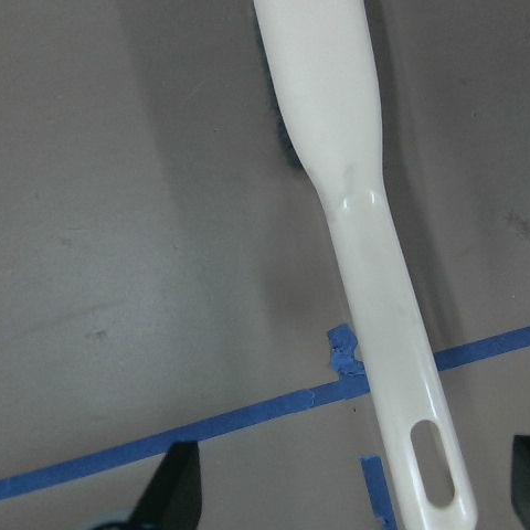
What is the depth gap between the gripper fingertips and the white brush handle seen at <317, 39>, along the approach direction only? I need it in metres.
0.029 m
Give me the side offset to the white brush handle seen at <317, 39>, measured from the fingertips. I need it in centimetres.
Left by 1.1 cm
